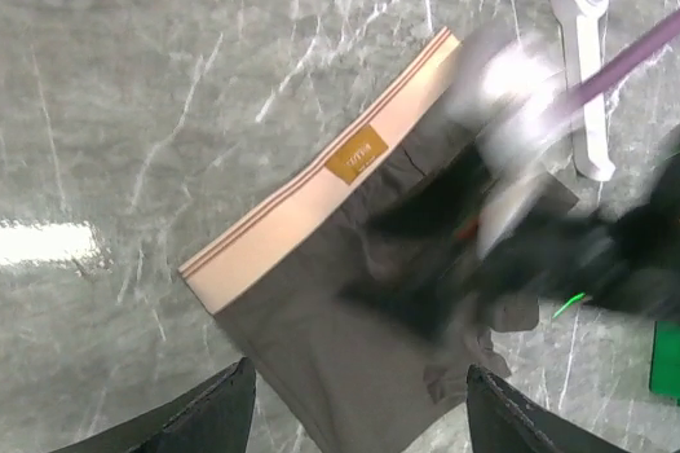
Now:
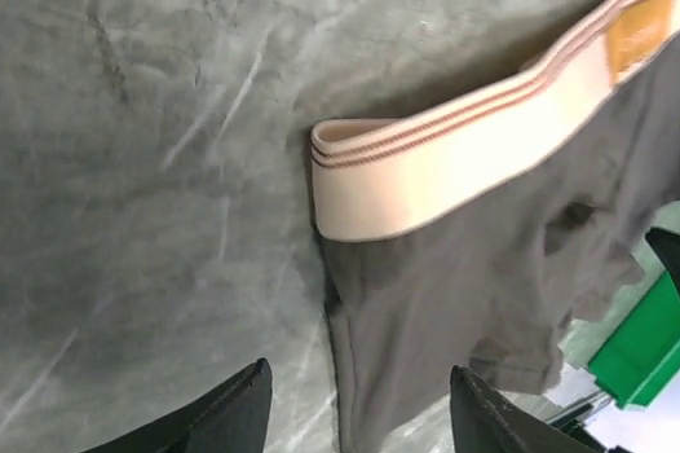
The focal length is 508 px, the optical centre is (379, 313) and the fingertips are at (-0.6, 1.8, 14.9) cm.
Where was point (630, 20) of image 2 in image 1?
[343, 152]
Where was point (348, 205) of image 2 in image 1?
[207, 291]
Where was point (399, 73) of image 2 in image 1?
[215, 231]
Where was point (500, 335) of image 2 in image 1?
[433, 359]
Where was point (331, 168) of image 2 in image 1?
[188, 277]
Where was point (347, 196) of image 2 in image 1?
[203, 287]
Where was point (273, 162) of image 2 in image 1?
[169, 288]
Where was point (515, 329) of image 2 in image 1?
[439, 349]
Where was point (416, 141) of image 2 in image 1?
[221, 249]
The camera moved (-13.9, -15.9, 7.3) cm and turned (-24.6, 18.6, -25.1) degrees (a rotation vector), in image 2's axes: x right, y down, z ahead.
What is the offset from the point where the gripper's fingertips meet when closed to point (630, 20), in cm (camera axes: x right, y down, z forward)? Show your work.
In image 1: (343, 152)
Lens distortion: small
With the camera's turn undone = (343, 152) rotated by (24.6, -18.6, 25.1) degrees = (295, -208)
Disparity in x = 295 − 630 = -335 px
Pixels from centre = 295 − 379 = -84 px
Depth = (focal length × move right − pixels from centre × move ahead) / disparity = (508 × (-13.9) − (-84) × 7.3) / (-335) = (-7061.2 − (-613.2)) / (-335) = -6448 / (-335) = 19.2 cm
Right of the camera ≈ 9.6 cm
Down from the camera ≈ -11.2 cm
From the fingertips = (right, down, depth) − fingertips = (9.6, -11.2, 19.2) − (-0.6, 1.8, 14.9) = (10.2, -13.0, 4.3) cm
Between the fingers? no
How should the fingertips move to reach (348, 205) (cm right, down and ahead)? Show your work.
In image 1: (207, 291)
Lens distortion: small
With the camera's turn undone = (207, 291) rotated by (24.6, -18.6, 25.1) degrees = (39, -123)
Disparity in y = -123 − 205 = -328 px
Pixels from centre = -123 − 313 = -436 px
Depth = (focal length × move down − pixels from centre × move ahead) / disparity = (508 × (-15.9) − (-436) × 7.3) / (-328) = (-8077.2 − (-3182.8)) / (-328) = -4894.4 / (-328) = 14.9 cm
Right of the camera = (x − centre x) × depth / focal length = (348 − 379) × 14.9 / 508 = -0.9 cm
Down from the camera = (y − centre y) × depth / focal length = (205 − 313) × 14.9 / 508 = -3.2 cm
From the fingertips = (right, down, depth) − fingertips = (-0.9, -3.2, 14.9) − (-0.6, 1.8, 14.9) = (-0.3, -5.0, 0.0) cm
Between the fingers? no
